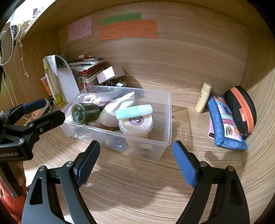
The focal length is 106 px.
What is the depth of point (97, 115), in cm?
20.1
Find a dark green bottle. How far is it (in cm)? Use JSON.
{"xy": [85, 113], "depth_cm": 16.9}
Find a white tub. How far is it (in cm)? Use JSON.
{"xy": [135, 125], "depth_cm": 19.6}
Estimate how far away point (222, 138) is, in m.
0.17
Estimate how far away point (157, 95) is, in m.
0.27
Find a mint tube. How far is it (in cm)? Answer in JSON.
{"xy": [134, 111], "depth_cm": 19.8}
